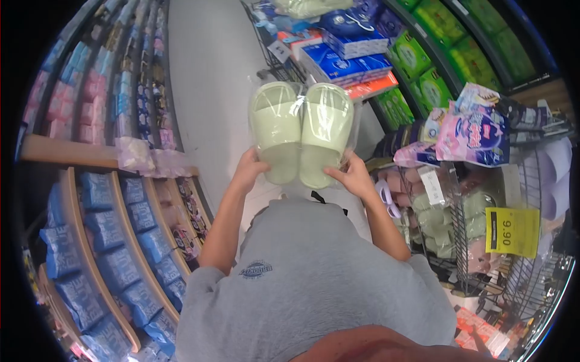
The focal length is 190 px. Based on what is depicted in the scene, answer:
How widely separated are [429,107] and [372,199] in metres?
1.033

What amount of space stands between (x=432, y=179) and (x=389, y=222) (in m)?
0.268

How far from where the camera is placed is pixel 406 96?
1.127 metres

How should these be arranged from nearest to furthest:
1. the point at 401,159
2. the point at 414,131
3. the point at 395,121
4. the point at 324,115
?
the point at 324,115 < the point at 401,159 < the point at 414,131 < the point at 395,121

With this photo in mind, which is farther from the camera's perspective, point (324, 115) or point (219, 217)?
point (219, 217)

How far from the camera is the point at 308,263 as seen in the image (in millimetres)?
260

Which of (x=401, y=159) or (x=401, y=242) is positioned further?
(x=401, y=159)

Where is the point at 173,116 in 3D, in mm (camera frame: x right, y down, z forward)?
(-1129, -659, 1319)

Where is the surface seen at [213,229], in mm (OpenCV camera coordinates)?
(-190, 88, 379)

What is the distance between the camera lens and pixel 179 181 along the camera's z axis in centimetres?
113.7

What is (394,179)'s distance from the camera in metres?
1.014

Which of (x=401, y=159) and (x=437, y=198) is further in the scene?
(x=401, y=159)

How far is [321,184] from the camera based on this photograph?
46.0cm

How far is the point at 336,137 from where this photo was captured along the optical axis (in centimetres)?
33.6

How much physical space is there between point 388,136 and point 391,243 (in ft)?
3.150

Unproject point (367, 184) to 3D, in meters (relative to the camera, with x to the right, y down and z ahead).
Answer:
(0.150, -0.011, 0.393)

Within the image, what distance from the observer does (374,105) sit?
1447 millimetres

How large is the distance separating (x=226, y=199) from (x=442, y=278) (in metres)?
1.035

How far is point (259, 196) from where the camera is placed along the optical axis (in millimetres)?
1396

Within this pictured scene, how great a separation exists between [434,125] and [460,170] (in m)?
0.254

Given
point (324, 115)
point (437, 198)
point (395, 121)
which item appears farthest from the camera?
point (395, 121)

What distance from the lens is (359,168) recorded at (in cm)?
39.8

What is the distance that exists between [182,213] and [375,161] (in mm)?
1233
